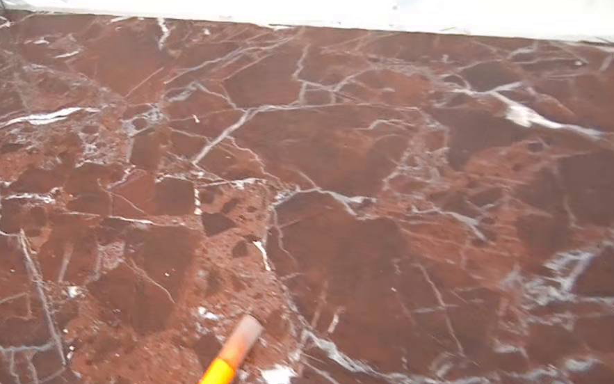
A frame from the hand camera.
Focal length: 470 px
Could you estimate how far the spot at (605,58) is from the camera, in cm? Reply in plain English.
Relative to the camera, the spot at (605,58) sits at a depth of 49.9 cm.
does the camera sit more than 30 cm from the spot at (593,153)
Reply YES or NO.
YES
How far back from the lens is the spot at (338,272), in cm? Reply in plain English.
Along the camera's viewing axis, the spot at (338,272) is 35.8 cm out.
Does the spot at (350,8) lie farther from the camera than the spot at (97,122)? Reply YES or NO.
YES
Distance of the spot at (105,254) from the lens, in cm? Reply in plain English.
Seen from the camera, the spot at (105,254) lies at a depth of 36.2 cm.
